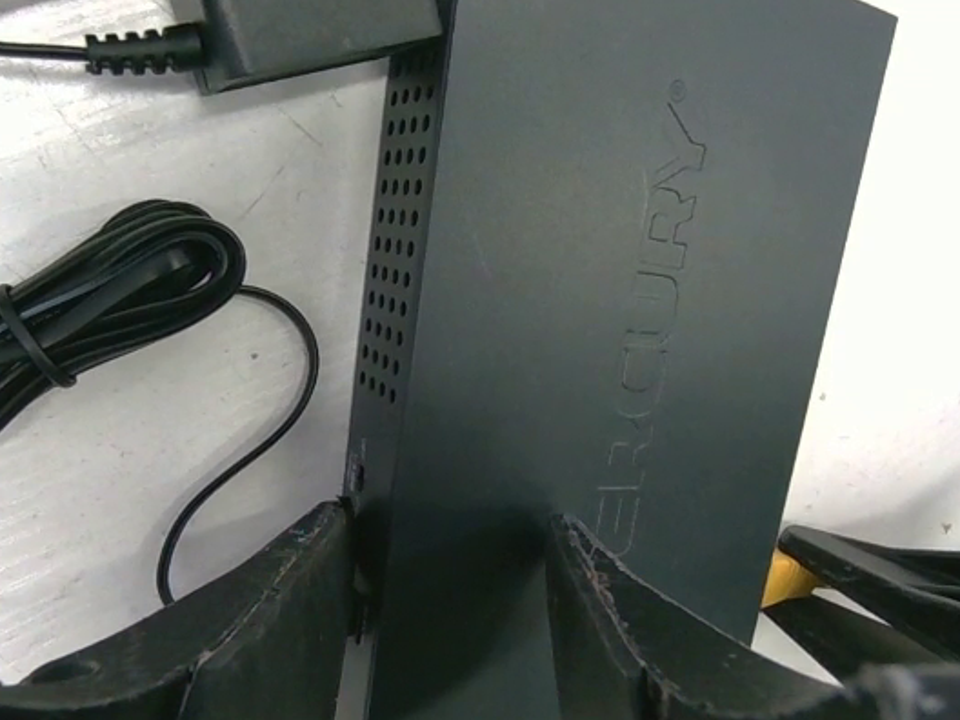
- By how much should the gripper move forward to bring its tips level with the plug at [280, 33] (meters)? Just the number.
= 0.030
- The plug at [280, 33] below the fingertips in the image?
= no
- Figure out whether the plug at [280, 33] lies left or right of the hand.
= left
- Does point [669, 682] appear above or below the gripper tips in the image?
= below
